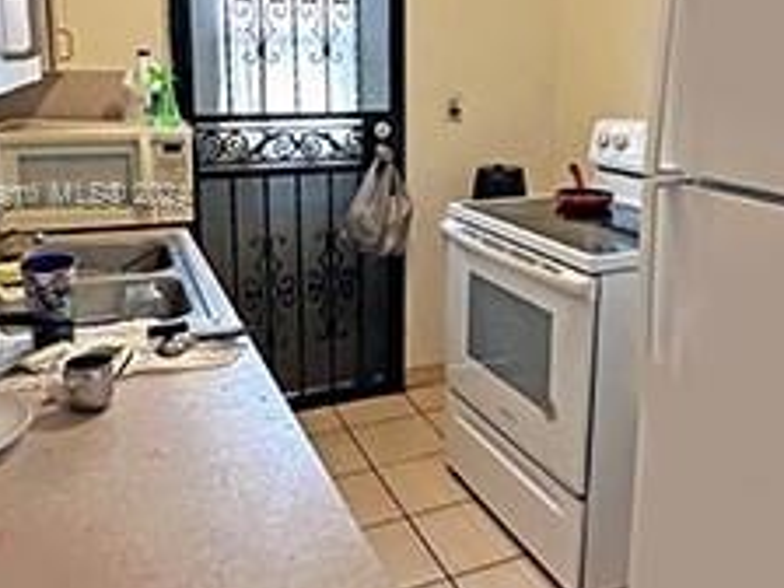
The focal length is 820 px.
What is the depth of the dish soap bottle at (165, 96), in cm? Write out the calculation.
Edge pixels: (156, 64), (169, 128)
Actual size ~ 20.5 cm
Size in the image = sqrt((169 - 156)**2 + (128 - 64)**2) = 65 px
Depth = focal length * actual size / size in the image = 820 * 20.5 / 65 = 258.6 cm
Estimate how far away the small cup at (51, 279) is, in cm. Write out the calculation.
Edge pixels: (50, 249), (50, 317)
Actual size ~ 12.0 cm
Size in the image = 317 - 249 = 68 px
Depth = focal length * actual size / size in the image = 820 * 12.0 / 68 = 144.7 cm
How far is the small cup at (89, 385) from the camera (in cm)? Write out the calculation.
Edge pixels: (90, 348), (90, 415)
Actual size ~ 9.7 cm
Size in the image = 415 - 348 = 67 px
Depth = focal length * actual size / size in the image = 820 * 9.7 / 67 = 118.7 cm
